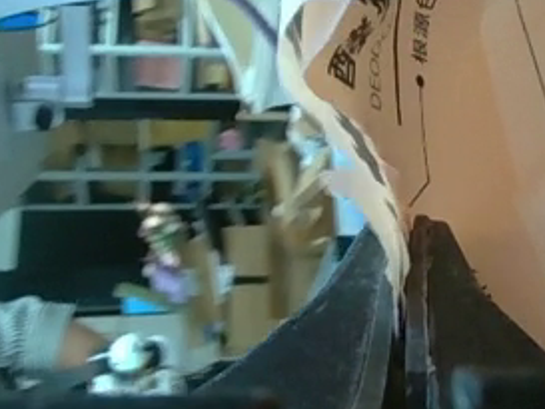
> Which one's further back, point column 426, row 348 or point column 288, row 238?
point column 288, row 238
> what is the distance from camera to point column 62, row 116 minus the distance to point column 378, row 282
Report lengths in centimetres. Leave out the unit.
86.7
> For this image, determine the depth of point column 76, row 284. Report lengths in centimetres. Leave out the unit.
423.5
